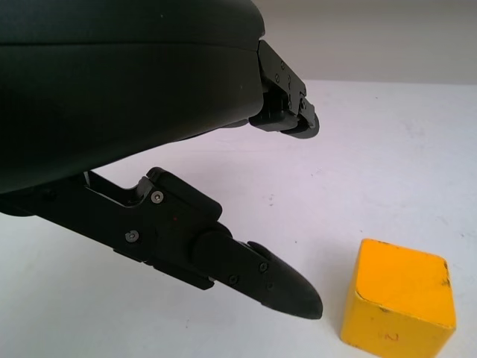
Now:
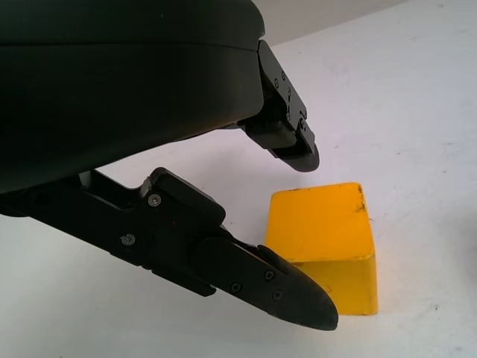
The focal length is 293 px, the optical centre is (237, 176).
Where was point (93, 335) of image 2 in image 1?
[160, 298]
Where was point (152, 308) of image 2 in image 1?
[217, 293]
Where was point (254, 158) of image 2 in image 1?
[327, 192]
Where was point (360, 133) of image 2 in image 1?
[430, 206]
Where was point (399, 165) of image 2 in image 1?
[463, 248]
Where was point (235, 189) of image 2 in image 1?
[305, 214]
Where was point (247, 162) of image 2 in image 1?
[319, 194]
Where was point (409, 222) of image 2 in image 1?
[465, 303]
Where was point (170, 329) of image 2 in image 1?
[232, 318]
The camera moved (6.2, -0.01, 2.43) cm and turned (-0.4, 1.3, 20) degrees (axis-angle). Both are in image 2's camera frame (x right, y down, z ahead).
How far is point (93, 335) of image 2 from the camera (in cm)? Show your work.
Same point in image 1: (160, 298)
Lens distortion: small
Without the rotation = (160, 298) rotated by (0.4, -1.3, -20) degrees = (199, 316)
Shift in x = 199 − 93 = 106 px
Pixels from centre = 199 − 237 = -38 px
Depth = (focal length × move right − pixels from centre × move ahead) / shift = (293 × 6.2 − (-38) × 2.43) / 106 = (1816.6 − (-92.34)) / 106 = 1908.94 / 106 = 18.0 cm
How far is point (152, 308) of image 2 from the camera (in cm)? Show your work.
Same point in image 1: (217, 293)
Lens distortion: small
Without the rotation = (217, 293) rotated by (0.4, -1.3, -20) degrees = (251, 292)
Shift in x = 251 − 152 = 99 px
Pixels from centre = 251 − 237 = 14 px
Depth = (focal length × move right − pixels from centre × move ahead) / shift = (293 × 6.2 − 14 × 2.43) / 99 = (1816.6 − 34.02) / 99 = 1782.58 / 99 = 18.0 cm
